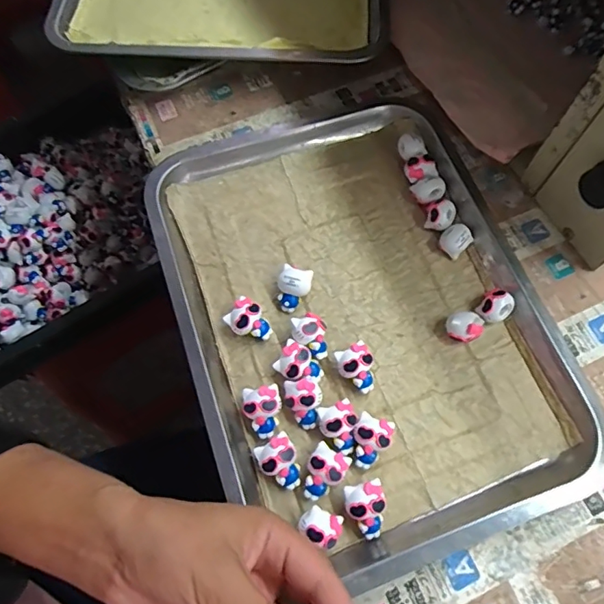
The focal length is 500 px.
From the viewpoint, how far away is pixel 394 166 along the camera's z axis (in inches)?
17.03

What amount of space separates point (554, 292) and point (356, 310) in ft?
0.528

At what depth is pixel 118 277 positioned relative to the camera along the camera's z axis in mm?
597

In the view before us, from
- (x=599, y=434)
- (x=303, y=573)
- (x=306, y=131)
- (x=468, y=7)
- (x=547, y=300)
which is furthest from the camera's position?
(x=468, y=7)

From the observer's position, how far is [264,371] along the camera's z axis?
371 millimetres

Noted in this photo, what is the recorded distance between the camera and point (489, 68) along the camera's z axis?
1.498 feet

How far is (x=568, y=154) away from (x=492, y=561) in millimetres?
296

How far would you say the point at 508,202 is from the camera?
427 mm

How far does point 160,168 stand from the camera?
16.22 inches

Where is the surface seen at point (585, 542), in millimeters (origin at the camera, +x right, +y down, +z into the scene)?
(190, 161, 335)

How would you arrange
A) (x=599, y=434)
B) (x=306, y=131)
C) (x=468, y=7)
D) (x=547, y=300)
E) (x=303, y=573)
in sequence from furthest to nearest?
(x=468, y=7), (x=306, y=131), (x=547, y=300), (x=599, y=434), (x=303, y=573)

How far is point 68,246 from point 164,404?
11.64 inches

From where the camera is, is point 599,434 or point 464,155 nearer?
point 599,434

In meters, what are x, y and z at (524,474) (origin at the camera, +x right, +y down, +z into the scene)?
(0.152, 0.118, 0.341)

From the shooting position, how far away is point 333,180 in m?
0.431

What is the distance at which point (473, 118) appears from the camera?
446 millimetres

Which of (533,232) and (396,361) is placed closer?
(396,361)

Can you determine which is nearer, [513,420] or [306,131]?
[513,420]

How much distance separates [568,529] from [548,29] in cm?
44.9

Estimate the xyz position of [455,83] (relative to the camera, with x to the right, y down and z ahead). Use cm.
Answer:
(14.2, -20.2, 45.3)

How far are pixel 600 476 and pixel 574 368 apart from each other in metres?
0.073

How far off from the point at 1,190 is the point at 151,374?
31.3cm

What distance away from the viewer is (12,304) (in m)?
0.572
